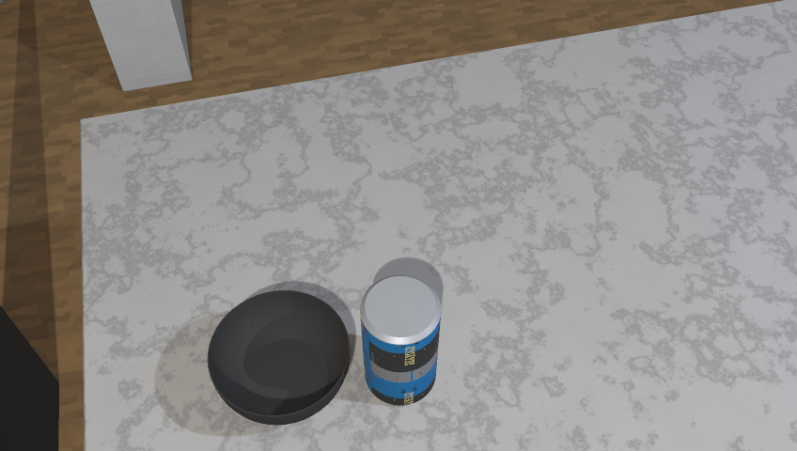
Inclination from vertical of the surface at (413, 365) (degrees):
0°
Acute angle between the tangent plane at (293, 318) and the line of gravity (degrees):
31°
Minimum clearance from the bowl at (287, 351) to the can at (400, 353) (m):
0.011m
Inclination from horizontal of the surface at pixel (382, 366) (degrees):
90°
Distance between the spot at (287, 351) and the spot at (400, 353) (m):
0.155m
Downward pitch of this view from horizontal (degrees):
53°
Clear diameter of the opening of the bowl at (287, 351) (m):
0.121m
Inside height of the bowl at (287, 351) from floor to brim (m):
0.051m
